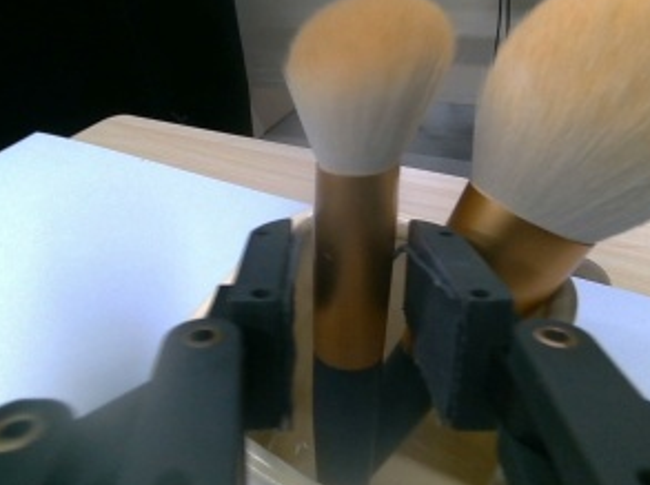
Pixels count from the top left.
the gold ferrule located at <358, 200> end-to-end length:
4.0 cm
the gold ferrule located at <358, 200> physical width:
1.6 cm
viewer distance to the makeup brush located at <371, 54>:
8.8 cm
